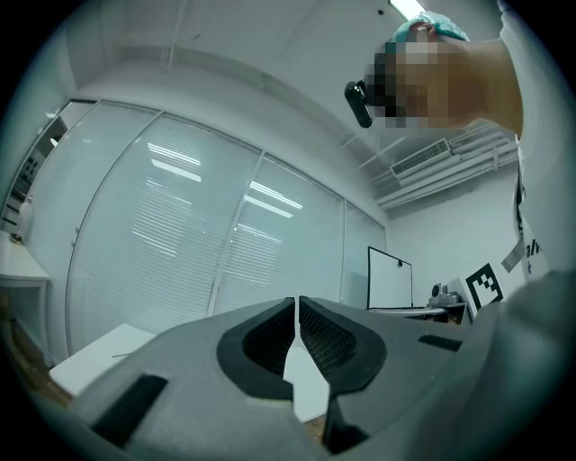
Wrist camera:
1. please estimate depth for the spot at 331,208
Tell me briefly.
Roughly 1.42 m.
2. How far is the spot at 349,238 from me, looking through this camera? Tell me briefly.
1.45 m from the camera.
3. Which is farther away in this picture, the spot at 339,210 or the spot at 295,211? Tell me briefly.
The spot at 339,210 lies farther out.
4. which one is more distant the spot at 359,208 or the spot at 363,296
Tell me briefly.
That's the spot at 359,208.
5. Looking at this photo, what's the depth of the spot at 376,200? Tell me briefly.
The camera is 2.00 m from the spot at 376,200.
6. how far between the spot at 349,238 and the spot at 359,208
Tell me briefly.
Straight line: 0.50 m.
